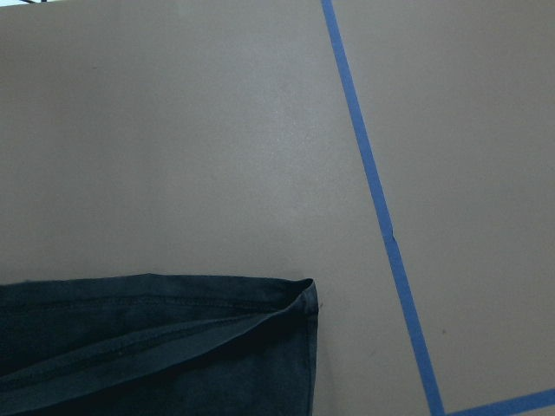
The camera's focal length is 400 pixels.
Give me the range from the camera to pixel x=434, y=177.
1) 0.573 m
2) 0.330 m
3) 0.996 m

2

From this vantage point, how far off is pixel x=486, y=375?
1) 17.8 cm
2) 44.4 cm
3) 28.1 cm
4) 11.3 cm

3

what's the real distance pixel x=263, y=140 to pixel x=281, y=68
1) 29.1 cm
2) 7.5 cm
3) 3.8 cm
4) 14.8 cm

2

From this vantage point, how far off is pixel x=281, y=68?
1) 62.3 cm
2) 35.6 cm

2

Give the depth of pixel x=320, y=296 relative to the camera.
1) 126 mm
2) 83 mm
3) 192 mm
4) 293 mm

4

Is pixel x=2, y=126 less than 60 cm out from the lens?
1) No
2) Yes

2

